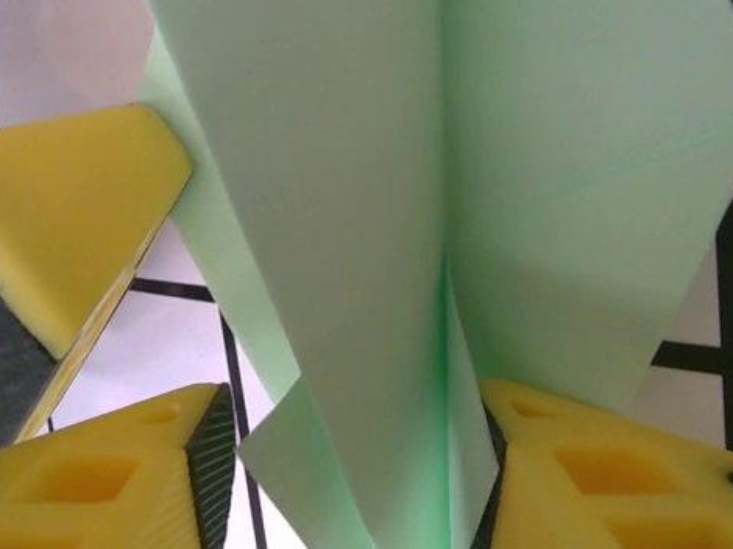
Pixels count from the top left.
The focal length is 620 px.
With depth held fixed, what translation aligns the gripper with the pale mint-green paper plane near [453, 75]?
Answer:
2cm to the right / 5cm up.
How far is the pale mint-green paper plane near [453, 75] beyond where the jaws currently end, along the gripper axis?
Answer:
2cm.
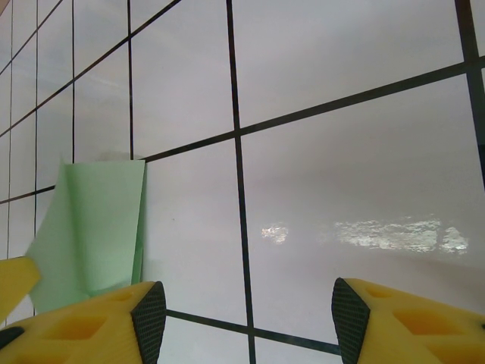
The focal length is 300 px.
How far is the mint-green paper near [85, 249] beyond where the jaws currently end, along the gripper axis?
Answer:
11cm.
